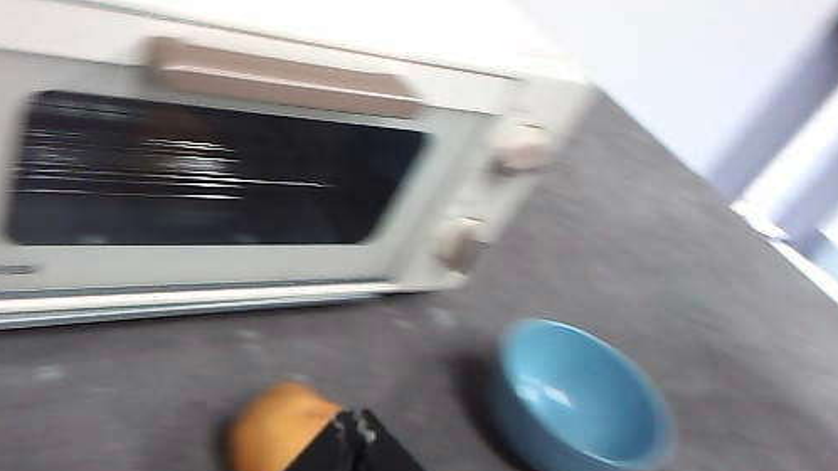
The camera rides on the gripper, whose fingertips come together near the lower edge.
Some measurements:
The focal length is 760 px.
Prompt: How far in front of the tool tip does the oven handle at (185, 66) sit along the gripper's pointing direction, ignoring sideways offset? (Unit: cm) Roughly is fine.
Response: 21 centimeters.

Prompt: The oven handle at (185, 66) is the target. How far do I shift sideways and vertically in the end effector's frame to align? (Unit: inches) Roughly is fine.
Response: Left 3 inches; up 2 inches.

